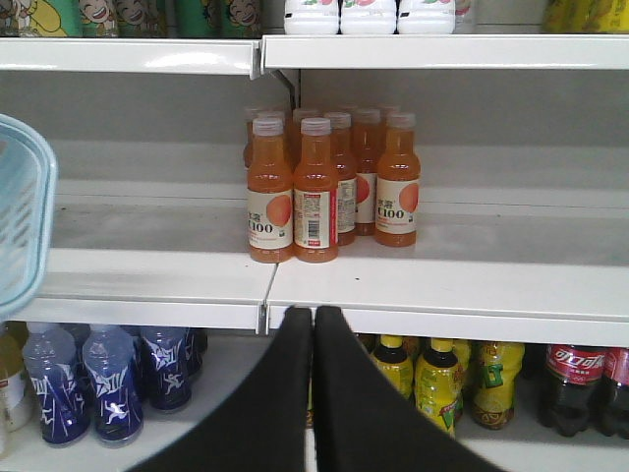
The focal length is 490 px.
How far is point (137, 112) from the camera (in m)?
0.86
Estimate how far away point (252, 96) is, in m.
0.84
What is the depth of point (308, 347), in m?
0.10
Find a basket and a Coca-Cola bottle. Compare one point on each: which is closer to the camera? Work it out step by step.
Basket: at (35, 172), depth ≈ 41.2 cm
Coca-Cola bottle: at (573, 371), depth ≈ 72.8 cm
Compare the depths: 41.2 < 72.8
Closer to the camera: basket
